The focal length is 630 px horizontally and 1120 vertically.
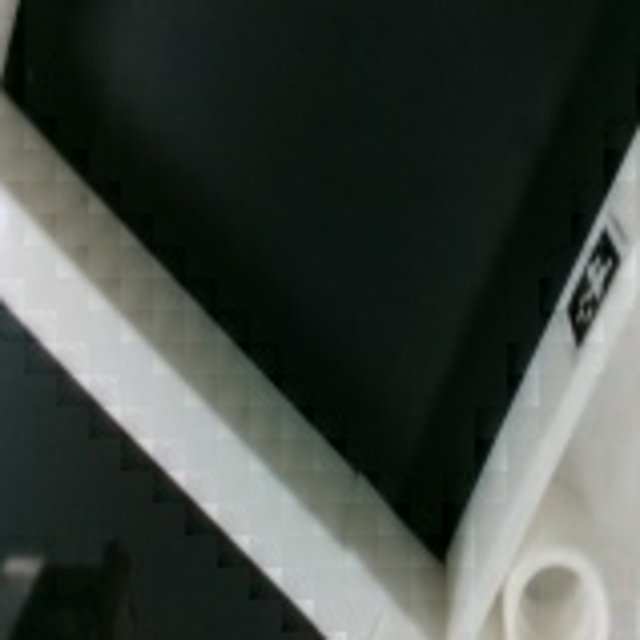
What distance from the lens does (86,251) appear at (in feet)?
0.71

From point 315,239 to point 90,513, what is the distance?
0.376 feet

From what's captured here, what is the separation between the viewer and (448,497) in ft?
0.77

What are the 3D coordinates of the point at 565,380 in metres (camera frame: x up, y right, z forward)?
(-0.010, 0.076, 0.193)

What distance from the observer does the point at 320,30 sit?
208 millimetres

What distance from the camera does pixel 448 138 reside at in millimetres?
208

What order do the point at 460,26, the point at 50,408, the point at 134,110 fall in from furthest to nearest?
1. the point at 50,408
2. the point at 134,110
3. the point at 460,26

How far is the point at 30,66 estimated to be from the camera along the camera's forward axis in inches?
8.93

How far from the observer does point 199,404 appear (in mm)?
213

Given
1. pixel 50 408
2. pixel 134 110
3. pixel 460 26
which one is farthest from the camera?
pixel 50 408

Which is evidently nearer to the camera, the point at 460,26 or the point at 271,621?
the point at 460,26

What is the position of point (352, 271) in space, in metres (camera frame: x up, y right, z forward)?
(0.010, 0.011, 0.223)

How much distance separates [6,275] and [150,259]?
0.05m

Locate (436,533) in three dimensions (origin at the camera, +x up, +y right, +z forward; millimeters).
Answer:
(-45, 44, 238)

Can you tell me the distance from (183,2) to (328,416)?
96mm

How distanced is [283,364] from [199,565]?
0.205 ft

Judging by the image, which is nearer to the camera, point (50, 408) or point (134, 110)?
point (134, 110)

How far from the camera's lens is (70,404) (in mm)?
253

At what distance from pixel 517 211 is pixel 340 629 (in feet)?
0.33

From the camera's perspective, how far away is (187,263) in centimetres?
23.2

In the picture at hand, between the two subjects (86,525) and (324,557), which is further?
(86,525)

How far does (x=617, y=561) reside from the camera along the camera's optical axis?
226 millimetres

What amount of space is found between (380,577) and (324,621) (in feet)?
0.07
